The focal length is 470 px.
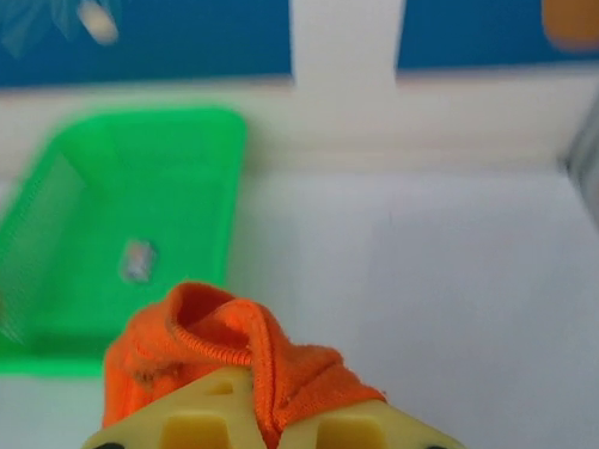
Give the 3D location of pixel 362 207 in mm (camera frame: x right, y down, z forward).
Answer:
(82, -23, 623)

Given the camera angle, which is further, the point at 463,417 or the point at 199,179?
the point at 199,179

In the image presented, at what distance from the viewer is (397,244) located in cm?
58.0

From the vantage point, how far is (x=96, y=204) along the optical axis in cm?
63.0

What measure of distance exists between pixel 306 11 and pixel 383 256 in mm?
295

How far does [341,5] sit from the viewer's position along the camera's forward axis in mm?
524

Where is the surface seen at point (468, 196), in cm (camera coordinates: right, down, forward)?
(22.0, -3.7, 63.1)

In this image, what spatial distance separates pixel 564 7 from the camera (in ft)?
1.739

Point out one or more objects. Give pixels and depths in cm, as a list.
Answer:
- t-shirt [209, 339]: 9.1 cm

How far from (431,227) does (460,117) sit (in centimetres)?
15.9

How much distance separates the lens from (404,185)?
25.45 inches

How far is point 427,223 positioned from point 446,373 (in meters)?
0.197

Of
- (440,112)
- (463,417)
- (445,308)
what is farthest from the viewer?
(440,112)

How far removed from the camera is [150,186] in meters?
0.650

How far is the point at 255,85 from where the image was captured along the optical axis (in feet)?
1.962

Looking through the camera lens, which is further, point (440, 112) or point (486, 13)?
point (440, 112)

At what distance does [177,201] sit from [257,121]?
0.154 meters

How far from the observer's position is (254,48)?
560 mm
